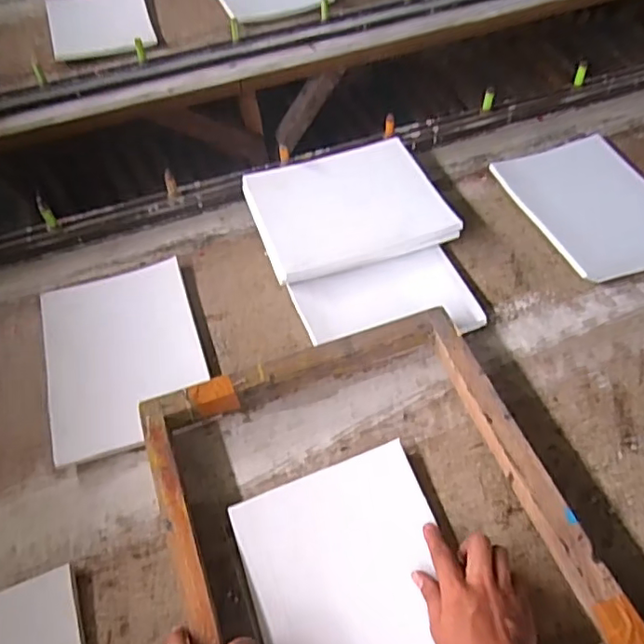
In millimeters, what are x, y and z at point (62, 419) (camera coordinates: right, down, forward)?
(-311, 117, 700)

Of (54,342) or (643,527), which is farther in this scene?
(54,342)

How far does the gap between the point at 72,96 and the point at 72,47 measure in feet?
0.42

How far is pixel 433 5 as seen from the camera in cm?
115.4

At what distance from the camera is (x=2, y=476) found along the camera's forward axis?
0.68 m

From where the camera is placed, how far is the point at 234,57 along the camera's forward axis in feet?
3.60

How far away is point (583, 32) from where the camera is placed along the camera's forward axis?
5.597 ft

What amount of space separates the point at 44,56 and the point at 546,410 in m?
1.09

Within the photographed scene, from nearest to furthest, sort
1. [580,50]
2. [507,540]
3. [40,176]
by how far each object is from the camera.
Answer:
[507,540], [40,176], [580,50]

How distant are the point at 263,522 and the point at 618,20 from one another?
5.848 ft

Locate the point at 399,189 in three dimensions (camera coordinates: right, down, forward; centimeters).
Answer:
(11.7, -19.9, 87.7)

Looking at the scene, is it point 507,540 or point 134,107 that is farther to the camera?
point 134,107

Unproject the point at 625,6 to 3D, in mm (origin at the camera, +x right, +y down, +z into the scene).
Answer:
(856, -890, 1644)

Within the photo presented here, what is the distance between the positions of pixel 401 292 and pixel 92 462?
0.45m

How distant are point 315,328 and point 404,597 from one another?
1.125 feet

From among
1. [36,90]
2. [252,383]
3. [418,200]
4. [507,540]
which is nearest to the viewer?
[507,540]

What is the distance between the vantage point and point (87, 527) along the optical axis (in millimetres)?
647

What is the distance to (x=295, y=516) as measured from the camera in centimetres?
63.5

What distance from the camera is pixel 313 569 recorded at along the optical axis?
608 millimetres

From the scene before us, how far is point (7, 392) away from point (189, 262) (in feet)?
0.96

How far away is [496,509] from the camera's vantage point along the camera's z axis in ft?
2.12

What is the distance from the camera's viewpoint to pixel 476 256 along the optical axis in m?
0.85

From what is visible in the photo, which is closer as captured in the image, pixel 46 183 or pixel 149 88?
pixel 149 88
